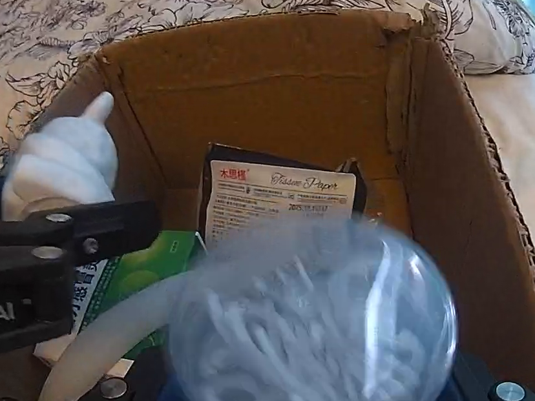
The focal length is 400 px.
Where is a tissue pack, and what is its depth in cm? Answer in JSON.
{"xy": [276, 195], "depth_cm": 24.5}
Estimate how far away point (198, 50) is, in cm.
23.1
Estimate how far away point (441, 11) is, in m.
0.319
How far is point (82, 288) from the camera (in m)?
0.187
